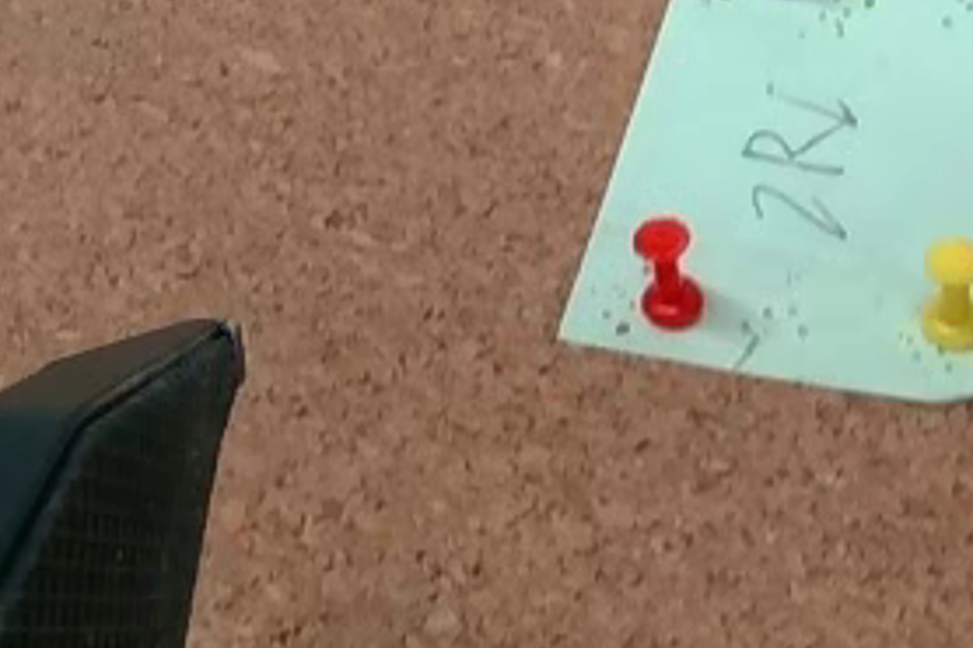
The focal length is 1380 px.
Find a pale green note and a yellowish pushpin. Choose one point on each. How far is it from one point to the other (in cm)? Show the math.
Pale green note: pixel (824, 127), depth ≈ 18.7 cm
Yellowish pushpin: pixel (957, 324), depth ≈ 16.1 cm
Difference in the image plane ≈ 2.7 cm
Depth difference = 18.7 - 16.1 = 2.6 cm
Total distance = √(difference in the image plane² + depth difference²) = √(2.7² + 2.6²) = 3.7 cm
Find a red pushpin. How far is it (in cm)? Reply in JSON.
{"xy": [670, 302], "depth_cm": 16.5}
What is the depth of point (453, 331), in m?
0.17
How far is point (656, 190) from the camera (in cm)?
18.1
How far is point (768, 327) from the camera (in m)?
0.17
